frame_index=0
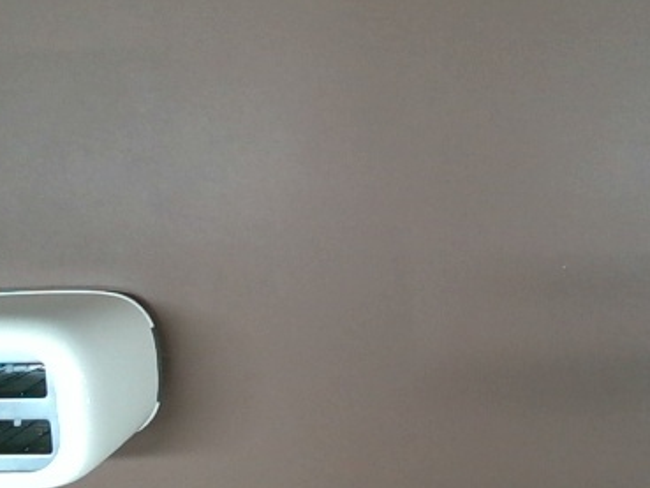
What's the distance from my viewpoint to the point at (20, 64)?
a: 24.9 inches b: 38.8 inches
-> a
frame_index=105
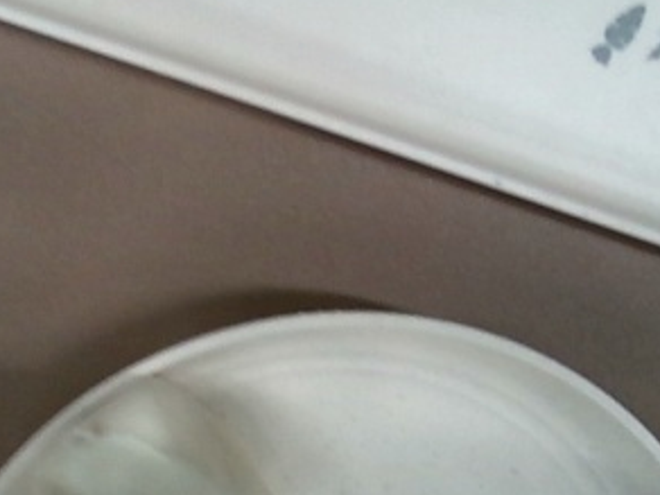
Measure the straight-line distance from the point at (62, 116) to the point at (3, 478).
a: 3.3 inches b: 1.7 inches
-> a
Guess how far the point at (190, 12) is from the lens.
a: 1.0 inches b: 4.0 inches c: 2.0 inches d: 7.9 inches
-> d
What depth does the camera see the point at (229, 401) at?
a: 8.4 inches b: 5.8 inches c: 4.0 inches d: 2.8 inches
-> a
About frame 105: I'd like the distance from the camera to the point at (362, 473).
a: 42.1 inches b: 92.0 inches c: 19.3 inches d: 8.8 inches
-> d
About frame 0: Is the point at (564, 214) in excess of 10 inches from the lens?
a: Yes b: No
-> a
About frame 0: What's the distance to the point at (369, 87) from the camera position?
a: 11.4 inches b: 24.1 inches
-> b
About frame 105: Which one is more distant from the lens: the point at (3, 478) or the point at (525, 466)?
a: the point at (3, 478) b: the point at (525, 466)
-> b
